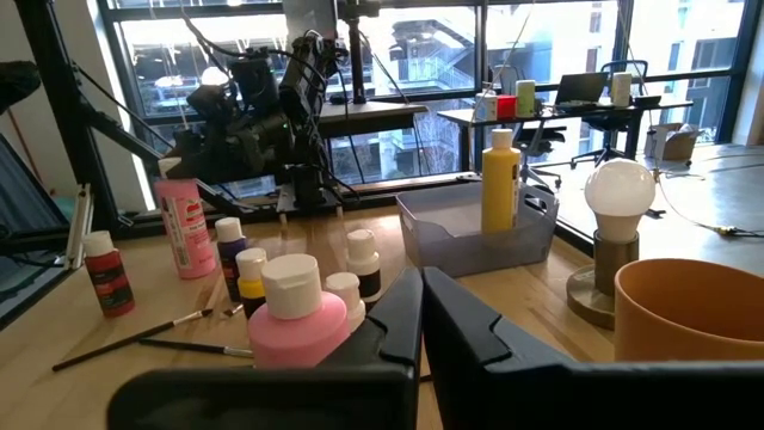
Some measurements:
* **the yellow bottle located at column 499, row 155 left/right of gripper:** Right.
* **fingertip distance (the orange cup):** 9 inches.
* **left or right from the jaws to the paintbrush located at column 199, row 314:** Left.
* **Vertical end effector aim correction toward the pink bottle located at column 299, row 324 (wrist cam):** Down.
* **Vertical direction from the tool axis to the paintbrush located at column 199, row 314 in wrist view:** Down.
* **fingertip-to-pink bottle located at column 299, row 324 lateral offset:** Left by 2 inches.
